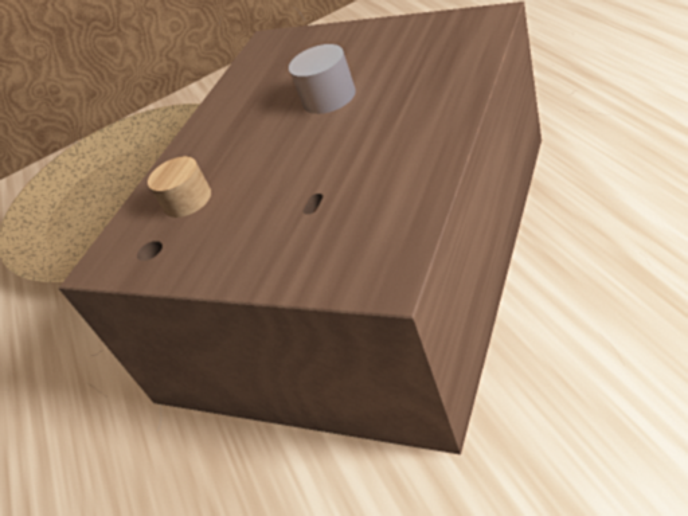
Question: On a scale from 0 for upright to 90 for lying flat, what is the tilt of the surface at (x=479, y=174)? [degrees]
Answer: 0

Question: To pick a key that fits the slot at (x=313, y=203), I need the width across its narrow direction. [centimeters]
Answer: 0.5

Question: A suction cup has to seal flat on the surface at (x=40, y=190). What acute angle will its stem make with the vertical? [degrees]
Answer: 29

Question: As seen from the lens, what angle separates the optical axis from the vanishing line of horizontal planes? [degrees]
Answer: 41

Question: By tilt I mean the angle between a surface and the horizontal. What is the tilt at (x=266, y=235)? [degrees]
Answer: 0

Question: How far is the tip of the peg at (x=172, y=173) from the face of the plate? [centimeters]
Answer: 1.2

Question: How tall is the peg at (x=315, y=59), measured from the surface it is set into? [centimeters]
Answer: 1.6

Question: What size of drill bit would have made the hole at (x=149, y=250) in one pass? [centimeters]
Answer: 0.9

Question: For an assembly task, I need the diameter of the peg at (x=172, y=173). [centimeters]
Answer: 1.8

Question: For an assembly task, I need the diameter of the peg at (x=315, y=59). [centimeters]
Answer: 2.1

